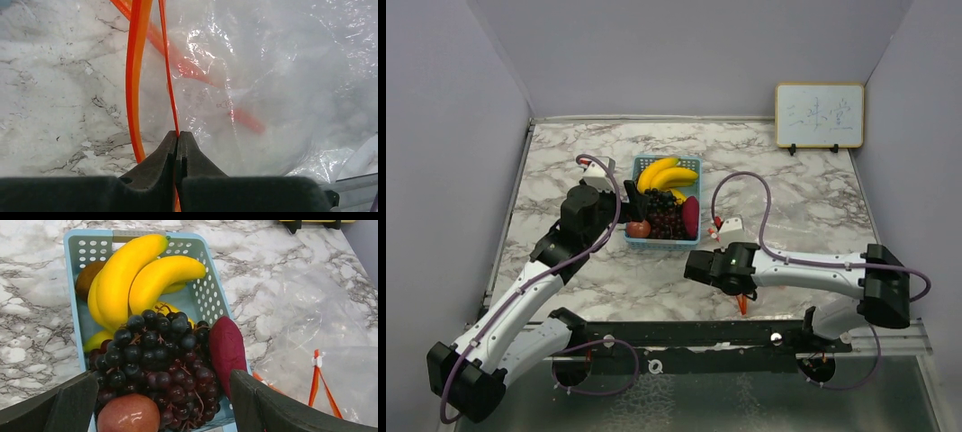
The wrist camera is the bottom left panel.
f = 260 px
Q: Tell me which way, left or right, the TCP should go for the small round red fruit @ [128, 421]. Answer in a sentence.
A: For alignment with the small round red fruit @ [128, 421], the direction of travel is left.
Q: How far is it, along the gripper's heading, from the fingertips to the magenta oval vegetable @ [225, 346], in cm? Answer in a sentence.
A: The gripper's remaining advance to be level with the magenta oval vegetable @ [225, 346] is 11.7 cm.
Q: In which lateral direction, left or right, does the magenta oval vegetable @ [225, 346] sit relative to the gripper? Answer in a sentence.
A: To bring the tool in line with the magenta oval vegetable @ [225, 346], nudge it right.
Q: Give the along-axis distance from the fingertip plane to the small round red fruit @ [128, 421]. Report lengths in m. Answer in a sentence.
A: Along the gripper's pointing direction, the small round red fruit @ [128, 421] lies ahead of the fingertips by 0.021 m.
